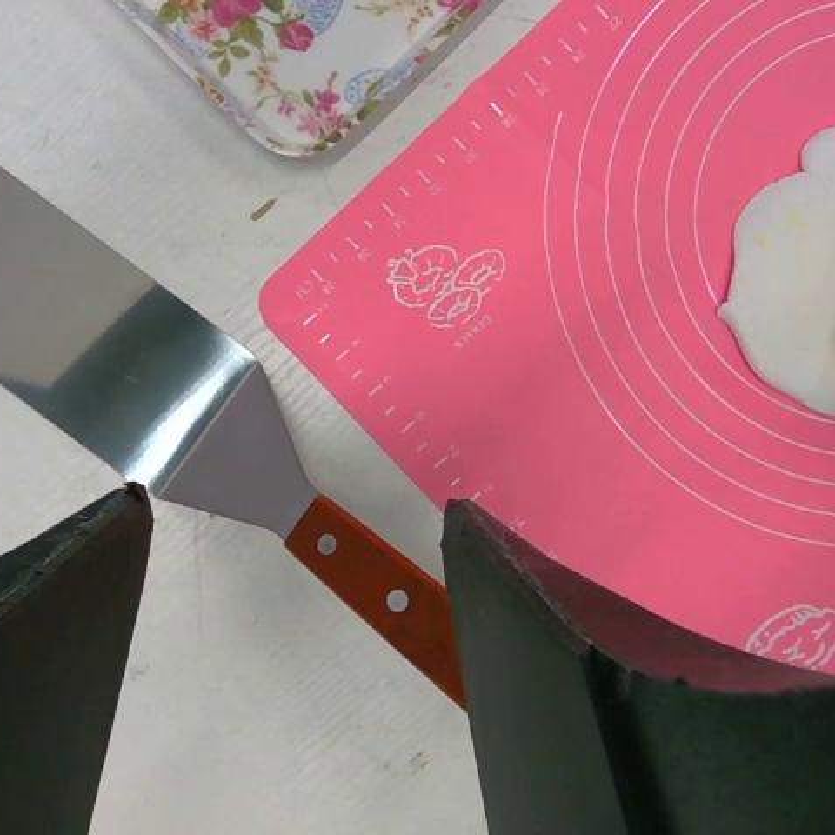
[request] Turned upside down by a half turn, would the image show the dough in its right half?
[reply] No.
[request] If this photo were printed on thin paper and held up to a light, would the orange handle look to the left or right of the dough when seen from the front?
[reply] Left.
[request] If you slide a sheet of paper down over the printed photo from its top edge, which of the dough or the orange handle gets hidden first?
[reply] The dough.
